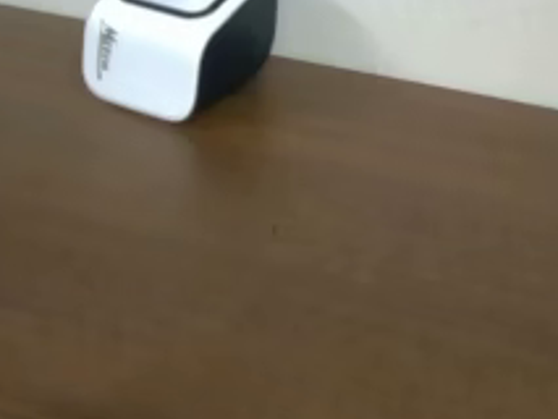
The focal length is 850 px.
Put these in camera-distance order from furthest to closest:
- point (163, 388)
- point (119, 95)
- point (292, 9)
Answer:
point (292, 9), point (119, 95), point (163, 388)

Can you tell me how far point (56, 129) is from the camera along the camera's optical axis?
0.543 m

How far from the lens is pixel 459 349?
37.8 cm

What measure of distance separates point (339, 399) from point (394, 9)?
13.59 inches

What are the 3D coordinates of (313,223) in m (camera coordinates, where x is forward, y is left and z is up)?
(0.461, -0.020, -0.007)

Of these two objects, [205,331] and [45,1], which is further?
[45,1]

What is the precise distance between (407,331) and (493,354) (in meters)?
0.040

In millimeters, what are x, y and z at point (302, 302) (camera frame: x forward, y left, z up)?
(404, -12, -43)

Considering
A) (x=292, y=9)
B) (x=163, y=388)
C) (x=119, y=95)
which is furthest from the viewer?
(x=292, y=9)

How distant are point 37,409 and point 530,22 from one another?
410mm

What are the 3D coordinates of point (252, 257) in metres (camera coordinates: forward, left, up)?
(0.434, 0.012, -0.024)

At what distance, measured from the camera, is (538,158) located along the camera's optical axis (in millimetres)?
533

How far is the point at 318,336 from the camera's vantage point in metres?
0.384

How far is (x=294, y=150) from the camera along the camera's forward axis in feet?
1.743

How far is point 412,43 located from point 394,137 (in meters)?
0.102

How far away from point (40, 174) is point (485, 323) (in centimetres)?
26.2

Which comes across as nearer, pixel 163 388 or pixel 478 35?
pixel 163 388

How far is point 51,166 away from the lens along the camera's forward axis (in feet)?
1.658

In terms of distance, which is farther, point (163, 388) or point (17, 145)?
point (17, 145)

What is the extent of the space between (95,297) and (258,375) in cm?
9.1

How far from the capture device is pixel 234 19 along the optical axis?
21.34 inches

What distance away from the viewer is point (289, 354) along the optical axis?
1.224ft

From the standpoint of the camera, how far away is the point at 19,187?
484mm
